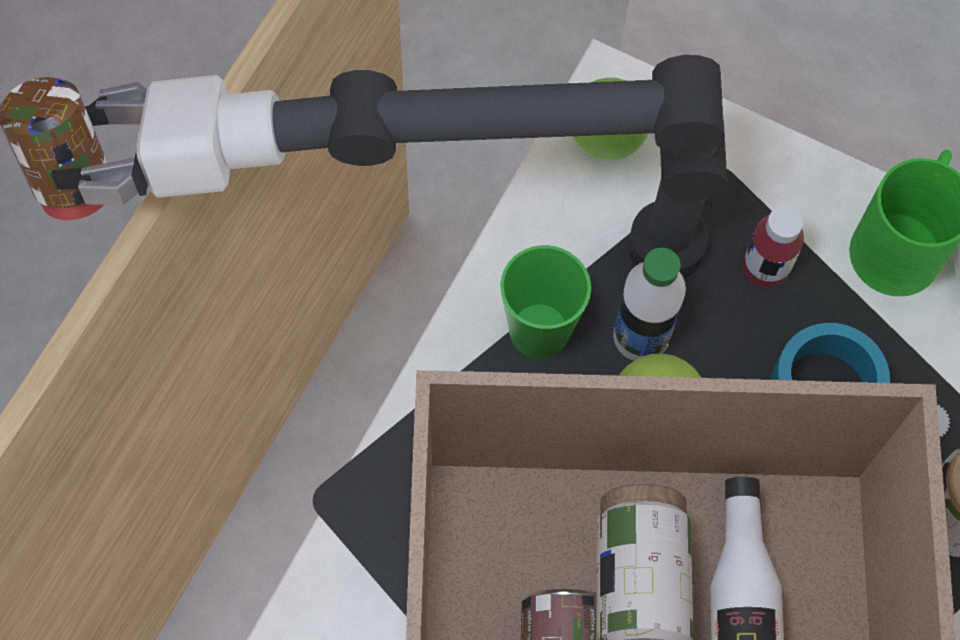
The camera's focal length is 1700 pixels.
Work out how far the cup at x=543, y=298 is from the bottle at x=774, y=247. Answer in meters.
roughly 0.21 m

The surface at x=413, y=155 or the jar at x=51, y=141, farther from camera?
the surface at x=413, y=155

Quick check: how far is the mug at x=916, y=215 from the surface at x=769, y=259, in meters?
roughly 0.17 m

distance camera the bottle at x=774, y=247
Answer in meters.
roughly 1.51 m

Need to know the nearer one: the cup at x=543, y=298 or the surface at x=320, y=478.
the cup at x=543, y=298

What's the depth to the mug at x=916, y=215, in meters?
roughly 1.60 m

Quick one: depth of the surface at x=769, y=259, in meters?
roughly 1.53 m

